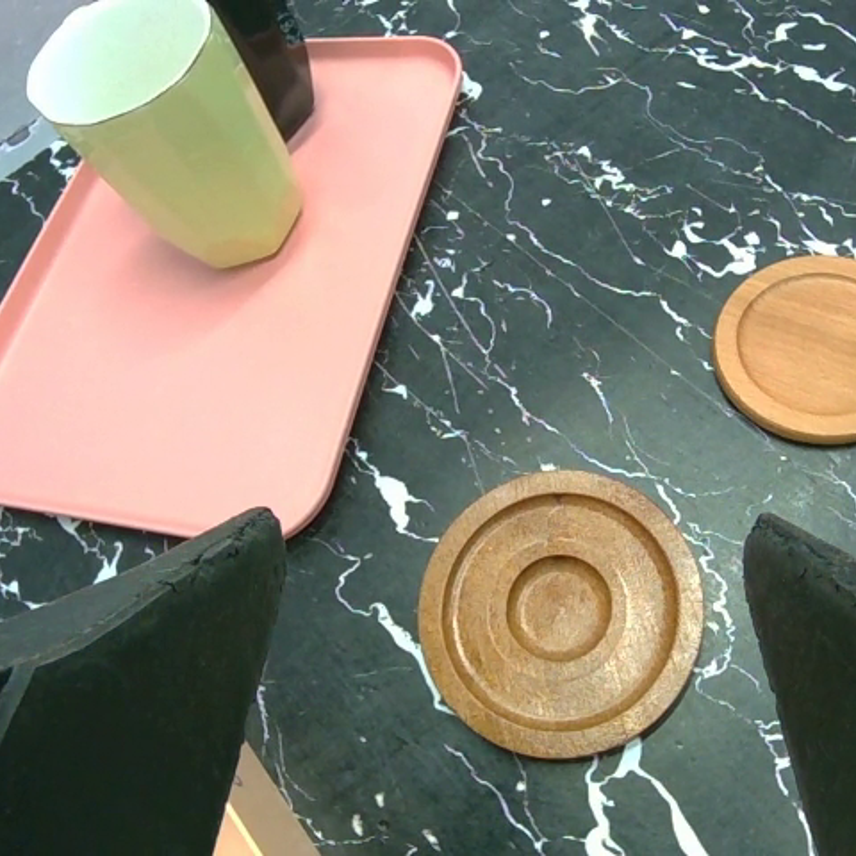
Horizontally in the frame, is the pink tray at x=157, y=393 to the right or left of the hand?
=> Left.
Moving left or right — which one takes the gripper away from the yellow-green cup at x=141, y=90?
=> Right.
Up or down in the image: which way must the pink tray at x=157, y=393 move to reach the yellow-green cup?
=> Up.
